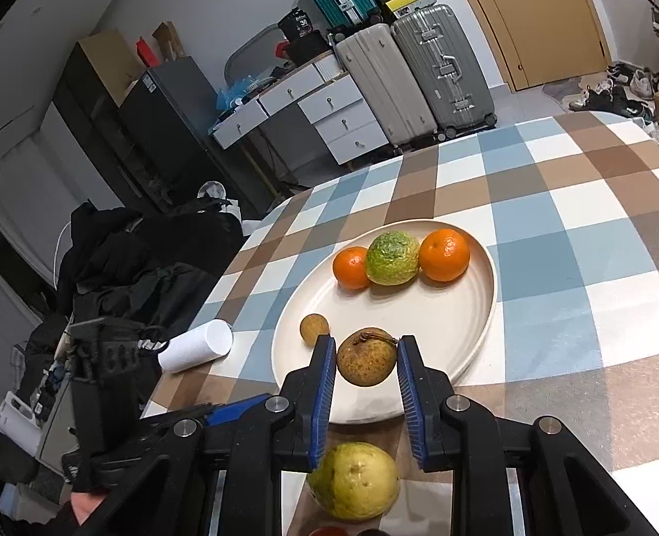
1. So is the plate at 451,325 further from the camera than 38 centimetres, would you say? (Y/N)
N
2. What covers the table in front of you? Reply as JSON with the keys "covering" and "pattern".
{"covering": "tablecloth", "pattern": "checked"}
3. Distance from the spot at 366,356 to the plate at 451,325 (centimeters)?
12.5 centimetres
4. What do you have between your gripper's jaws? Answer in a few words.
a round brown fruit
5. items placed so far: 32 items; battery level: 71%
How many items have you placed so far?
I have placed 32 items so far.
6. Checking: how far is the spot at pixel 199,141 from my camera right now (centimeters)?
198.4 centimetres
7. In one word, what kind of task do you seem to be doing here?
Sorting
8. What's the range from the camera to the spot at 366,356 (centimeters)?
12.1 centimetres
